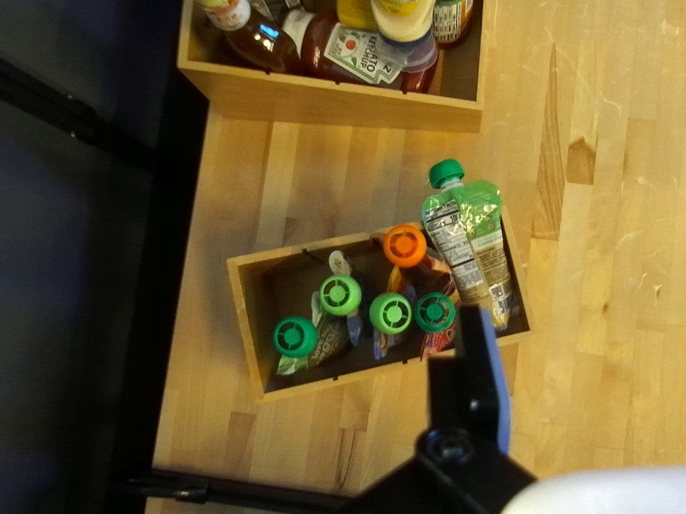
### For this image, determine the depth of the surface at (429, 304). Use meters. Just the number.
0.588

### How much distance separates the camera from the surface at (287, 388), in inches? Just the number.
23.0

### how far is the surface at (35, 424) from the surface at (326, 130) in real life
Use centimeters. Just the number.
46.8

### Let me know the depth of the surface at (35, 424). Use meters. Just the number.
0.747

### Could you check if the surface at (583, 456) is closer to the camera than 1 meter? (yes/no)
Yes

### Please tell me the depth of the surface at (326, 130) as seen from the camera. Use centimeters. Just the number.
67.9

